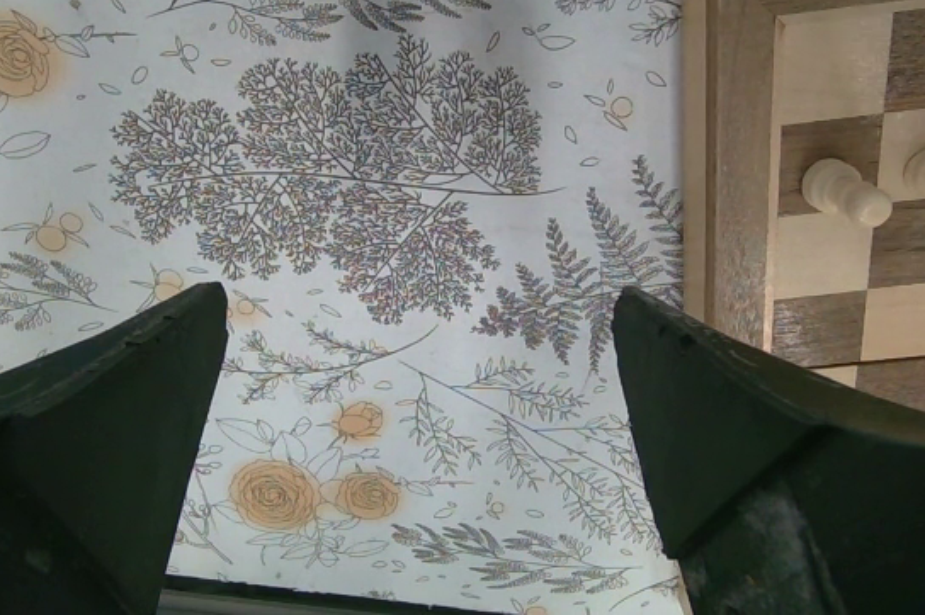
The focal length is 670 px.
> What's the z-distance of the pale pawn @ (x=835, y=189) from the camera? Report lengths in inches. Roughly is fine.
8
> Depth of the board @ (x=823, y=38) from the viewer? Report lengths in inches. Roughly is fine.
8
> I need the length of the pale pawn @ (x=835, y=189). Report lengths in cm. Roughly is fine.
3
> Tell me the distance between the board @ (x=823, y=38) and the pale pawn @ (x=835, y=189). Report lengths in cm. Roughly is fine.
4
